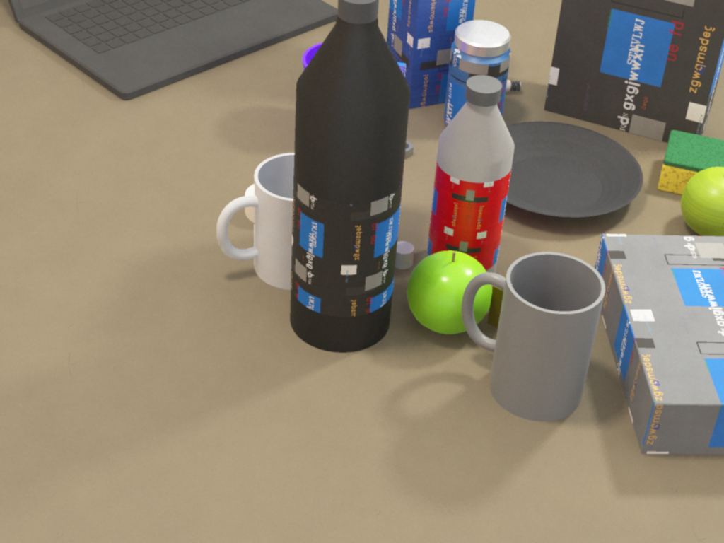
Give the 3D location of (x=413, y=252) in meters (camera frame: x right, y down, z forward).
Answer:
(0.047, -0.017, 1.194)

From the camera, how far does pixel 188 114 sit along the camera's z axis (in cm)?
138.9

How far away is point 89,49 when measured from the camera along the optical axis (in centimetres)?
146.4

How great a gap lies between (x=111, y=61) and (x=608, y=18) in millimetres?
545

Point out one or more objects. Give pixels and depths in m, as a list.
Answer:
- cap (404,255): 1.188 m
- mug (538,336): 0.998 m

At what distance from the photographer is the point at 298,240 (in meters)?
1.056

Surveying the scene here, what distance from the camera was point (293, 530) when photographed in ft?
3.108

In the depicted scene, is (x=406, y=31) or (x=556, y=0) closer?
(x=406, y=31)

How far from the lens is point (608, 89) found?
1.390m

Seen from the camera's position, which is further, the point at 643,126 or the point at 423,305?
the point at 643,126

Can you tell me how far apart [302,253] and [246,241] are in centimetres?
17.2

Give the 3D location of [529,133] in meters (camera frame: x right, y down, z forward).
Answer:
(0.176, -0.145, 1.364)

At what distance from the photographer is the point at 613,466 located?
1015 millimetres

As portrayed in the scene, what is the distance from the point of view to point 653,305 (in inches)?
42.85

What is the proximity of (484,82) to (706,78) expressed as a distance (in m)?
0.354

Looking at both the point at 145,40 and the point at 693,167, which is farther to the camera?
the point at 145,40

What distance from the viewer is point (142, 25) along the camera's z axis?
4.964 ft

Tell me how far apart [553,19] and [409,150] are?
1.247ft
